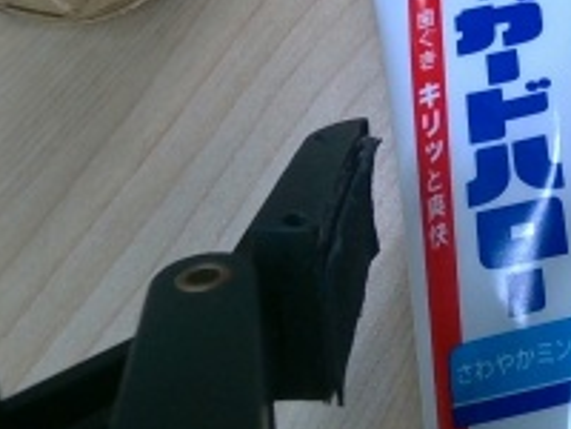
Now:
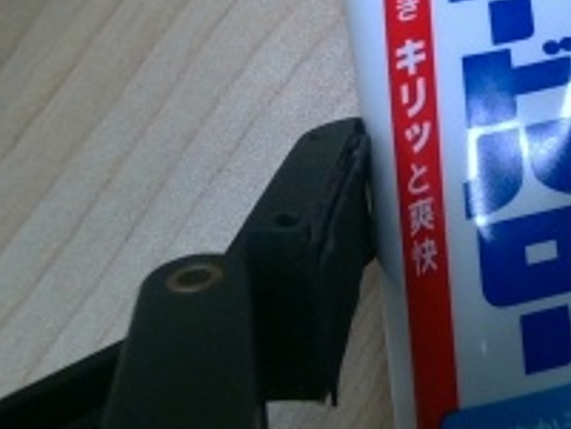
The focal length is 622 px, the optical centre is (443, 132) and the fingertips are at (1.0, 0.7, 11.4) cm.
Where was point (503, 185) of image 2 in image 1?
[495, 183]
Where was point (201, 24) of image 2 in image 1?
[277, 76]
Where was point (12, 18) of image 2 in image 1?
[140, 75]
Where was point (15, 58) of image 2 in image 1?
[141, 104]
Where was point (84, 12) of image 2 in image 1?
[192, 70]
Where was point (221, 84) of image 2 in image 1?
[291, 121]
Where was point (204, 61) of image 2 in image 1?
[279, 104]
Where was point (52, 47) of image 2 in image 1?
[168, 95]
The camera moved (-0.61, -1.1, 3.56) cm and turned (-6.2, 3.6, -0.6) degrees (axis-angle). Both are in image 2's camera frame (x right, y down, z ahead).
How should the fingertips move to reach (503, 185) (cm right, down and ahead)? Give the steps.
Same point in image 1: (495, 183)
Lens distortion: small
With the camera's turn undone = (495, 183) rotated by (6.2, -3.6, 0.6) degrees = (455, 116)
Shift in y = 116 - 185 = -69 px
Pixels from centre = 116 - 132 = -16 px
Depth = (focal length * move down - pixels from centre * move ahead) / shift = (622 * (-1.1) - (-16) * 3.56) / (-69) = (-684.2 - (-56.96)) / (-69) = -627.24 / (-69) = 9.1 cm
Right of the camera = (x - centre x) * depth / focal length = (503 - 443) * 9.1 / 622 = 0.9 cm
Down from the camera = (y - centre y) * depth / focal length = (185 - 132) * 9.1 / 622 = 0.8 cm
Offset = (right, down, depth) - fingertips = (0.9, 0.8, 9.1) - (1.0, 0.7, 11.4) = (-0.1, 0.1, -2.3) cm
Is that point where the fingertips would close? yes
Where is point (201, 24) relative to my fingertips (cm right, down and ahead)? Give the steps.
Same point in image 1: (277, 76)
Lens distortion: small
With the camera's turn undone = (277, 76) rotated by (6.2, -3.6, 0.6) degrees = (232, 3)
Shift in x = 232 - 201 = 31 px
Pixels from centre = 232 - 443 = -211 px
Depth = (focal length * move right - pixels from centre * move ahead) / shift = (622 * (-0.61) - (-211) * 3.56) / 31 = (-379.42 - (-751.16)) / 31 = 371.74 / 31 = 12.0 cm
Right of the camera = (x - centre x) * depth / focal length = (201 - 443) * 12.0 / 622 = -4.7 cm
Down from the camera = (y - centre y) * depth / focal length = (24 - 132) * 12.0 / 622 = -2.1 cm
Offset = (right, down, depth) - fingertips = (-4.7, -2.1, 12.0) - (1.0, 0.7, 11.4) = (-5.7, -2.8, 0.6) cm
Is that point where the fingertips would close? no
